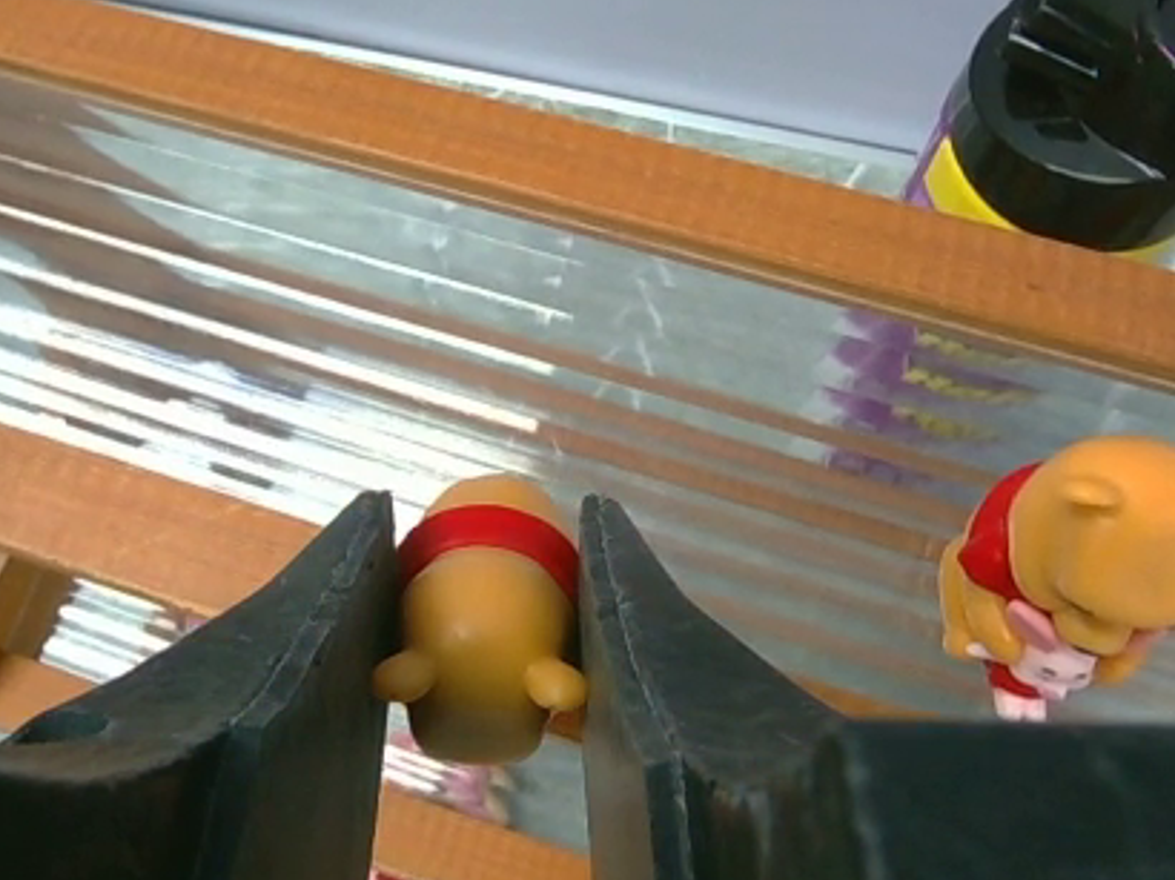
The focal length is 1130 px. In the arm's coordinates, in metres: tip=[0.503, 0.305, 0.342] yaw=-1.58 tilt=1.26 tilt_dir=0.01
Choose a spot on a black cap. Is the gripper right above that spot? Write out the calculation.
Black cap: at (1124, 87)
Going straight down, the gripper lands at: (486, 523)
Offset right in the picture ≈ 0.124 m
Offset up in the picture ≈ 0.104 m
Picture right, in the arm's axes = (cos(yaw), sin(yaw)) = (cos(-1.58), sin(-1.58)) = (-0.009, -1.000)
Picture up, in the arm's axes = (-sin(yaw), cos(yaw)) = (1.000, -0.009)
Move = offset right × picture right + offset up × picture up = 0.124 × (-0.009, -1.000) + 0.104 × (1.000, -0.009) = (0.103, -0.125) m
Goal = tip + move = (0.503, 0.305) + (0.103, -0.125) = (0.606, 0.180) m
Length of the move = √(0.103² + (-0.125)²) = 0.162 m
Lined up (within 0.02 m)? 0.162 ≥ 0.02, so no
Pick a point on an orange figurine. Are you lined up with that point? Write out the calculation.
Orange figurine: at (482, 675)
Going straight down, the gripper lands at: (486, 523)
Offset right in the picture ≈ 0.002 m
Offset up in the picture ≈ -0.023 m
Picture right, in the arm's axes = (cos(yaw), sin(yaw)) = (cos(-1.58), sin(-1.58)) = (-0.009, -1.000)
Picture up, in the arm's axes = (-sin(yaw), cos(yaw)) = (1.000, -0.009)
Move = offset right × picture right + offset up × picture up = 0.002 × (-0.009, -1.000) + (-0.023) × (1.000, -0.009) = (-0.023, -0.002) m
Goal = tip + move = (0.503, 0.305) + (-0.023, -0.002) = (0.480, 0.303) m
Length of the move = √((-0.023)² + (-0.002)²) = 0.023 m
Lined up (within 0.02 m)? 0.023 ≥ 0.02, so no
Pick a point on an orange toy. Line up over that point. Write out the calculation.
Orange toy: at (1099, 534)
Going straight down, the gripper lands at: (486, 523)
Offset right in the picture ≈ 0.075 m
Offset up in the picture ≈ -0.005 m
Picture right, in the arm's axes = (cos(yaw), sin(yaw)) = (cos(-1.58), sin(-1.58)) = (-0.009, -1.000)
Picture up, in the arm's axes = (-sin(yaw), cos(yaw)) = (1.000, -0.009)
Move = offset right × picture right + offset up × picture up = 0.075 × (-0.009, -1.000) + (-0.005) × (1.000, -0.009) = (-0.006, -0.075) m
Goal = tip + move = (0.503, 0.305) + (-0.006, -0.075) = (0.497, 0.230) m
Length of the move = √((-0.006)² + (-0.075)²) = 0.075 m
Already lined up (within 0.02 m)? 0.075 ≥ 0.02, so no
